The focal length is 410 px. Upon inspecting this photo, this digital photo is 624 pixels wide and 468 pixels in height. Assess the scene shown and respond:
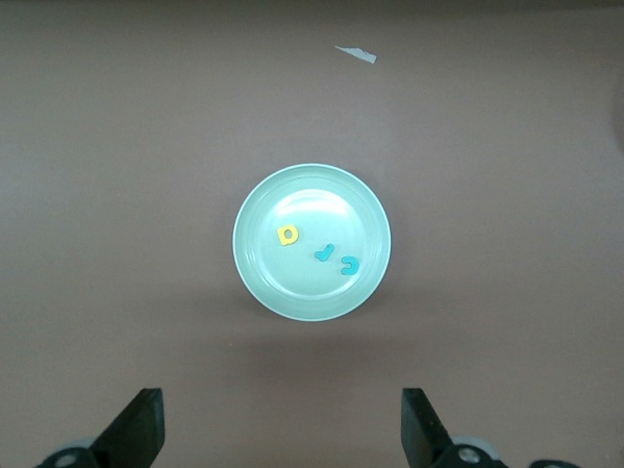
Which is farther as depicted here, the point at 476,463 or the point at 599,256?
the point at 599,256

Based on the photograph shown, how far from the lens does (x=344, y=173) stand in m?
0.499

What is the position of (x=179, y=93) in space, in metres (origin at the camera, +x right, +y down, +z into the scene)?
(-0.172, -0.183, 0.527)

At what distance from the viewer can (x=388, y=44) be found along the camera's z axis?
0.524 m

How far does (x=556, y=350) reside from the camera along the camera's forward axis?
53.3 cm

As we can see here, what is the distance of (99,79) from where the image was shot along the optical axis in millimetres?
526

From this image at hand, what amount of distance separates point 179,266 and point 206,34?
303 mm

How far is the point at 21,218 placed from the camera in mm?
531

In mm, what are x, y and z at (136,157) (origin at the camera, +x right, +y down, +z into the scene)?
(-230, -100, 529)

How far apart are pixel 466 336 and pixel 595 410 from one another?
0.203 m

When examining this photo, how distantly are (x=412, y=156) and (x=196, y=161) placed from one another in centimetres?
28.1

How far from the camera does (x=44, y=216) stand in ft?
1.742

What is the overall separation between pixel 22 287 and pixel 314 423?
0.433m

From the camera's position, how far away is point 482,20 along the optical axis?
0.523 metres

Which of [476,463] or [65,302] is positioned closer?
[476,463]

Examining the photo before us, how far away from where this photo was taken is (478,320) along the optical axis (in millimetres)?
532

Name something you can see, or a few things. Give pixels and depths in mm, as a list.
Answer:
- green plate (254, 271): 515 mm
